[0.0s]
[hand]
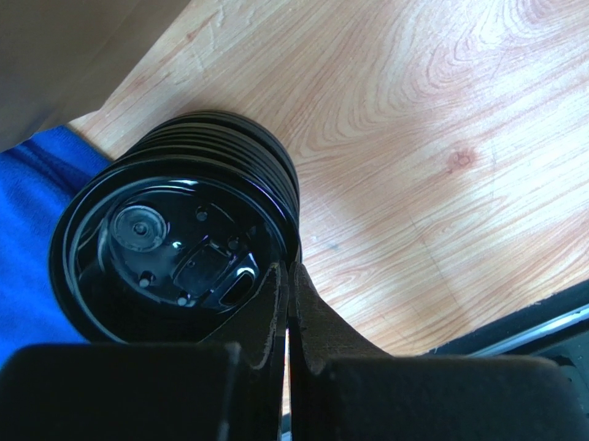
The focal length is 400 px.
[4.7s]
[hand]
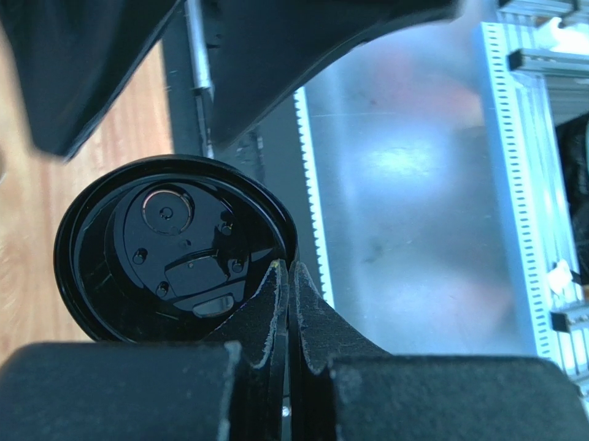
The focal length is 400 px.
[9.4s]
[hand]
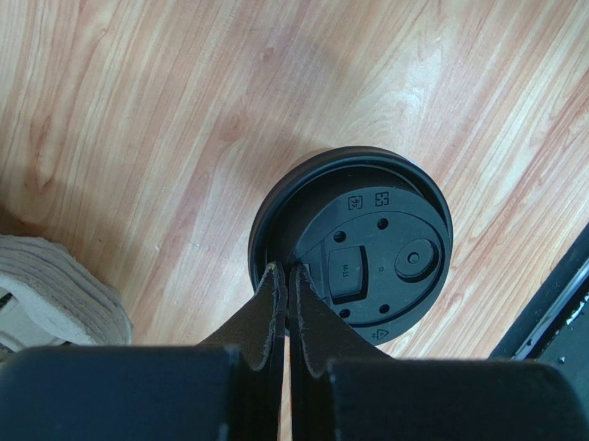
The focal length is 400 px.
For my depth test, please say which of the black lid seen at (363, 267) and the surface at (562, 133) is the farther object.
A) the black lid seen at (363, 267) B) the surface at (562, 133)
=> B
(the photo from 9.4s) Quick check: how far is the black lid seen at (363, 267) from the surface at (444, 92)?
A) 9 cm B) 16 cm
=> B
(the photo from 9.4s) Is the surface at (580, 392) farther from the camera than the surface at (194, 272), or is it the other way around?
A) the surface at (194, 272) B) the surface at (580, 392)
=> B
